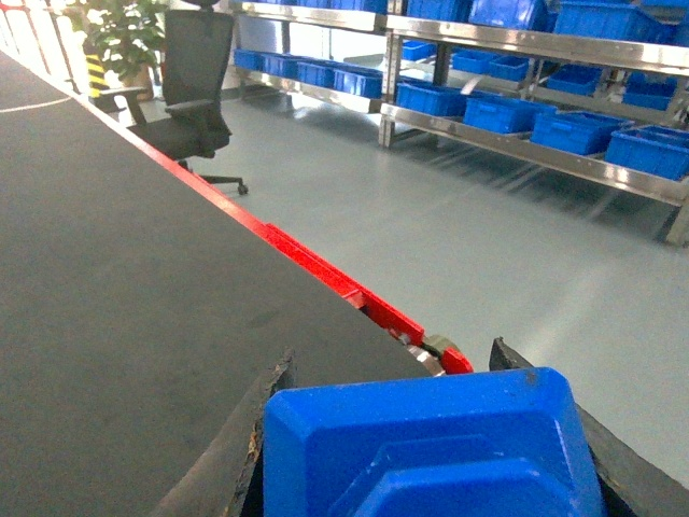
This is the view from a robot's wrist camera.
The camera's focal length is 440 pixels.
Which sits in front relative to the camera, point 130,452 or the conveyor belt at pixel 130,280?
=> point 130,452
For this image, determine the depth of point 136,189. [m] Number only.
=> 0.801
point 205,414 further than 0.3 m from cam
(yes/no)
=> Yes
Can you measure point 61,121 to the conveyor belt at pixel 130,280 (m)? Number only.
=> 0.795
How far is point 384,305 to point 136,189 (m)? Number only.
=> 0.547
